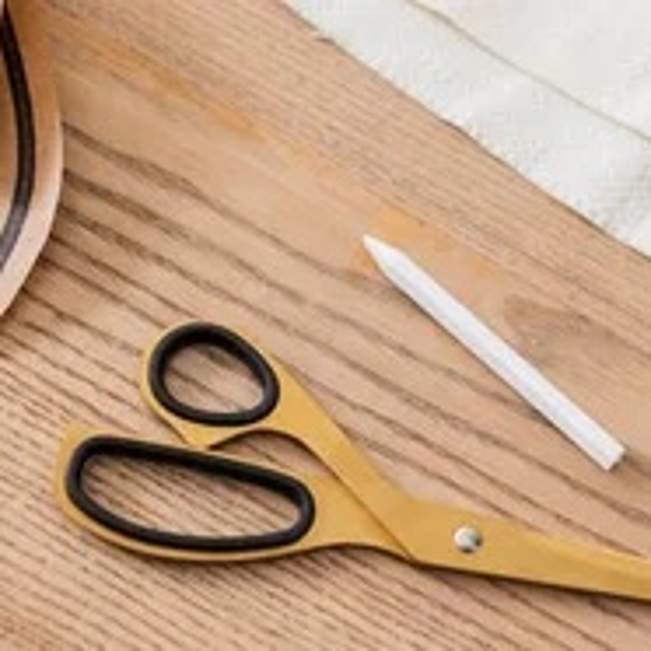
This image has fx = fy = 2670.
### In this picture, how far from the camera is the spot at pixel (481, 505), in centimetres? Reply in plain English.
The estimated depth of the spot at pixel (481, 505) from the camera is 71.8 cm.

### In this picture, how far from the camera is the metal blade at (589, 568), in centimetres? Reply in plain English.
The estimated depth of the metal blade at (589, 568) from the camera is 70.3 cm.

### In this picture, how far from the camera is the scissors at (365, 498), in centimetres? Reply in plain English.
The estimated depth of the scissors at (365, 498) from the camera is 70.2 cm.

### In this picture, how far from the camera is the white chalk pencil, in centimetres? Reply in plain English.
The estimated depth of the white chalk pencil from the camera is 72.9 cm.

### In this picture, how far from the camera is the spot at pixel (176, 33), in centimetres? Reply in plain English.
The estimated depth of the spot at pixel (176, 33) from the camera is 77.3 cm.

### In this picture, how far from the camera is the spot at pixel (355, 271), in centimetres? Reply in plain English.
The estimated depth of the spot at pixel (355, 271) from the camera is 74.2 cm.

### How far does the spot at pixel (159, 106) lie from the point of view of this shot, in centimetres? Reply in plain English.
The picture puts the spot at pixel (159, 106) at a depth of 76.0 cm.

### Distance between the metal blade at (589, 568) and the scissors at (365, 498) please
Report lengths in centimetres. Reply in plain English.
Measured point to point, the metal blade at (589, 568) and the scissors at (365, 498) are 6.2 cm apart.

